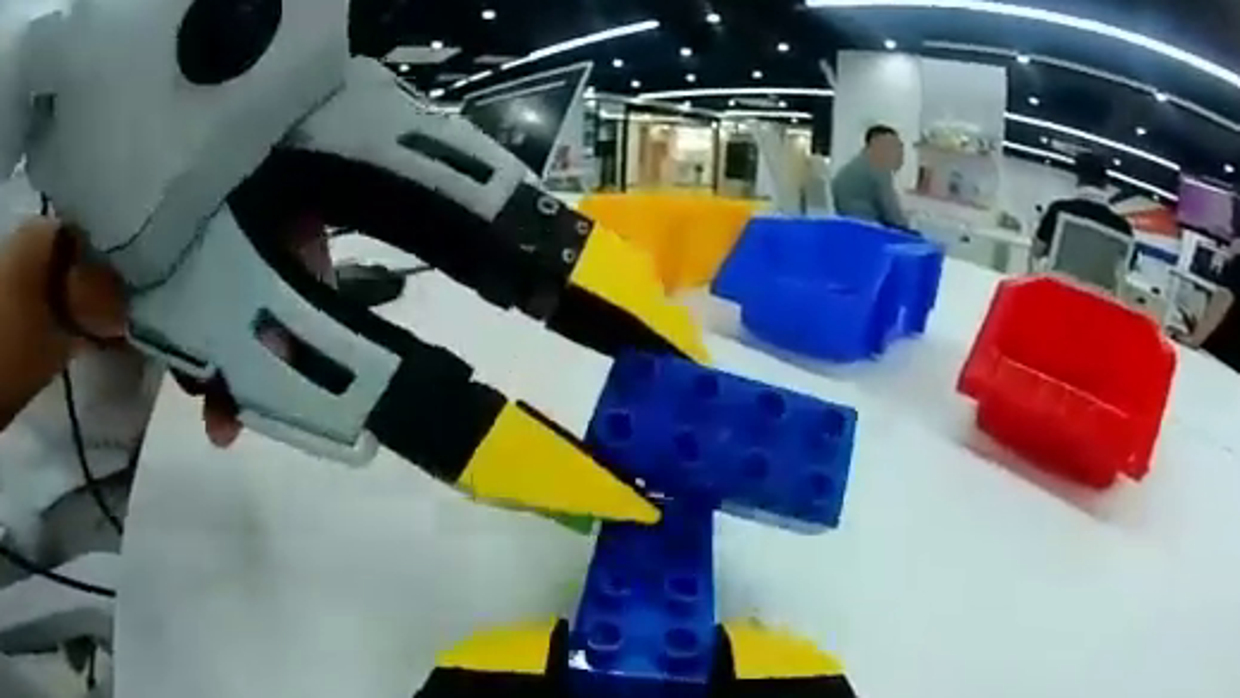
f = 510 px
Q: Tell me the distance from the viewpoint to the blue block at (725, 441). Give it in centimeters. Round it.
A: 11 centimeters
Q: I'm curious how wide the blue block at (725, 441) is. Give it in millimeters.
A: 30 millimeters
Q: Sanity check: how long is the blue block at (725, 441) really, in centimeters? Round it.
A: 6 centimeters
